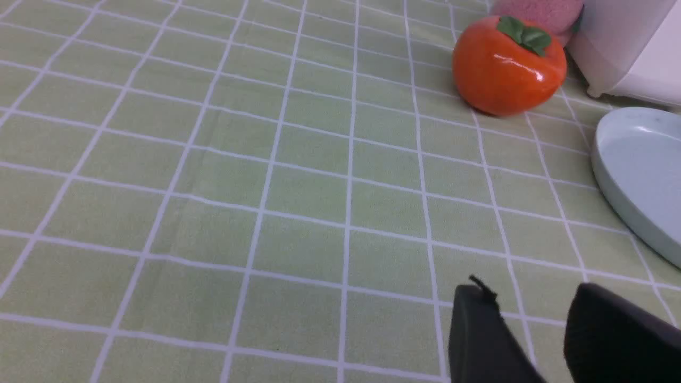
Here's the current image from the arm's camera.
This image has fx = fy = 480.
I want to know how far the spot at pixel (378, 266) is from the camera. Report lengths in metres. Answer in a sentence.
It's 0.242 m away.

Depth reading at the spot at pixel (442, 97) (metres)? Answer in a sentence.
The camera is 0.374 m from the spot at pixel (442, 97).

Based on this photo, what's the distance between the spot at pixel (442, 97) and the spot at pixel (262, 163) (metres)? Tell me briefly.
approx 0.170 m

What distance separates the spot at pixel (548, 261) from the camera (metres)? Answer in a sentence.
It's roughly 0.277 m from the lens.

